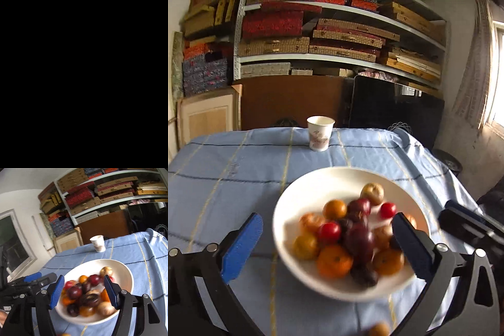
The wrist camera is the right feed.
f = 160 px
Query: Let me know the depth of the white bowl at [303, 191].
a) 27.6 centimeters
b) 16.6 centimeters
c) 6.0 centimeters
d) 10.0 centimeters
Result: a) 27.6 centimeters
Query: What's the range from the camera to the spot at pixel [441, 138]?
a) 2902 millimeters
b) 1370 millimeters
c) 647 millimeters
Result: b) 1370 millimeters
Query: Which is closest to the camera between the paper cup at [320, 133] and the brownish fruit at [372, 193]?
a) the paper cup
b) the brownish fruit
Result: b) the brownish fruit
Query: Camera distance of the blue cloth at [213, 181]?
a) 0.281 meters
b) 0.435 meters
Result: a) 0.281 meters
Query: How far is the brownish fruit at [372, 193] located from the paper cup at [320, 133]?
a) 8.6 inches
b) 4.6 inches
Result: a) 8.6 inches
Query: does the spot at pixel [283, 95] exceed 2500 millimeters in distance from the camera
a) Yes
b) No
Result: b) No
